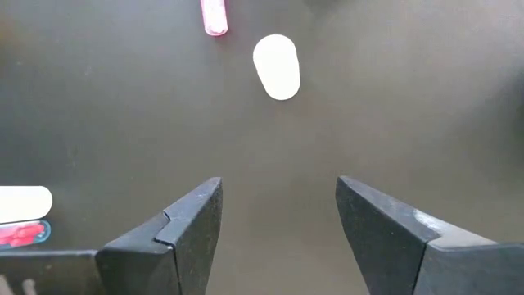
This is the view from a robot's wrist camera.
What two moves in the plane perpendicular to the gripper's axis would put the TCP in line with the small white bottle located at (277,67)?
0.1 centimetres right, then 4.2 centimetres up.
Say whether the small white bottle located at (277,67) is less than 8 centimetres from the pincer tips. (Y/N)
N.
